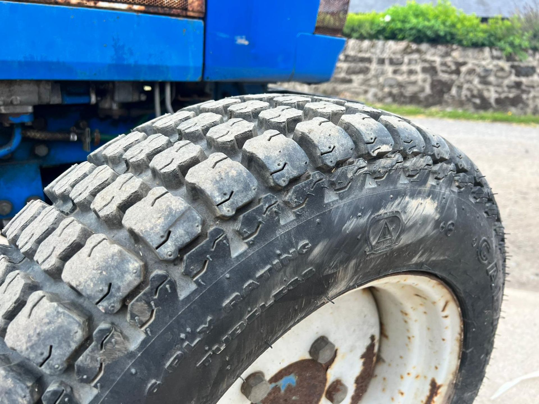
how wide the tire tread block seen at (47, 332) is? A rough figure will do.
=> It measures about 0.05 meters.
